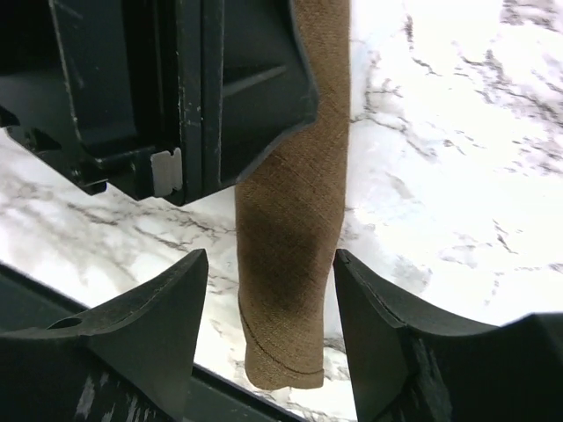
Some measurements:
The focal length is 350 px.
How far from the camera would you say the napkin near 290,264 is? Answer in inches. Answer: about 6 inches
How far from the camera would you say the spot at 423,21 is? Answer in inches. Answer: about 6 inches
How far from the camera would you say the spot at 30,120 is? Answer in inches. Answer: about 3 inches
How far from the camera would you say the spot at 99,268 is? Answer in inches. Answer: about 9 inches
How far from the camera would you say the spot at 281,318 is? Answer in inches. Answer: about 7 inches
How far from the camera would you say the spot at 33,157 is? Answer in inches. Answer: about 8 inches
